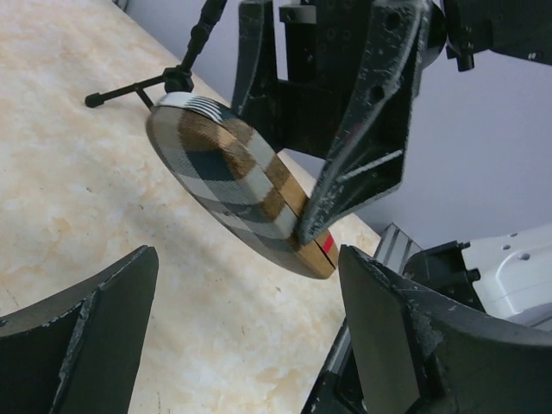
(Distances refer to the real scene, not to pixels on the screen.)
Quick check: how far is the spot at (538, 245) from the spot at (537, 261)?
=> about 16 millimeters
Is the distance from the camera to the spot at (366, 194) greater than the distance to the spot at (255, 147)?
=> yes
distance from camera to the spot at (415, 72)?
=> about 187 millimeters
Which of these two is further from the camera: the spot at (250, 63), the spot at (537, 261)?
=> the spot at (537, 261)
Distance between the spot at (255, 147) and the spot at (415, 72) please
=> about 94 millimeters
